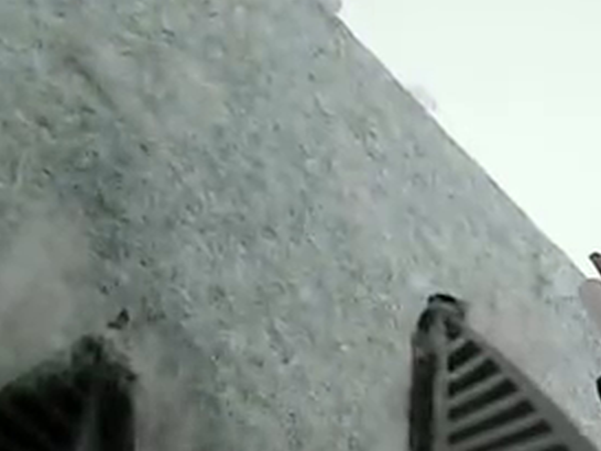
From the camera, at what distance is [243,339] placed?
0.29 m

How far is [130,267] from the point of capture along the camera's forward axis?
270 mm

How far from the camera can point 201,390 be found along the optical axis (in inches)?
10.45

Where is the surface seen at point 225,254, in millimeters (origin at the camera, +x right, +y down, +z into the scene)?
(-23, 9, 304)

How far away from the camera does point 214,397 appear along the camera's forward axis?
269 millimetres

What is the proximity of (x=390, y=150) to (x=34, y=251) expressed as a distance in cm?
20.4

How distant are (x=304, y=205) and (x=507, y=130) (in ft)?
0.49

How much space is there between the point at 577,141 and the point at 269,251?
0.20 meters

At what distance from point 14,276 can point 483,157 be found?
0.28m

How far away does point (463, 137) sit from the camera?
1.539ft

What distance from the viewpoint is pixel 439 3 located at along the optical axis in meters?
0.44

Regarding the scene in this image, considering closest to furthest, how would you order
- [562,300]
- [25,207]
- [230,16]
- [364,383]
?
[25,207] → [364,383] → [230,16] → [562,300]

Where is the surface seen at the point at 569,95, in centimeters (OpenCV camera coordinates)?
(11.6, -5.7, 44.9)

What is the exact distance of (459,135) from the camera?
0.47 m

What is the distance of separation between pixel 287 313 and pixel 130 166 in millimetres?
67

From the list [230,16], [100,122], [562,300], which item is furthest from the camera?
[562,300]

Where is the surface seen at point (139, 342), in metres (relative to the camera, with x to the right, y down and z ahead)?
(-0.042, 0.031, 0.259)

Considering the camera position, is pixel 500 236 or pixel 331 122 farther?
pixel 500 236

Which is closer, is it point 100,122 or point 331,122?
point 100,122

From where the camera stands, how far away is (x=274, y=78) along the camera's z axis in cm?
38.1

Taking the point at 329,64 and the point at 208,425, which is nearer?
the point at 208,425

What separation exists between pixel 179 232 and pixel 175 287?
2.1cm

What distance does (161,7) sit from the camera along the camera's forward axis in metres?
0.35
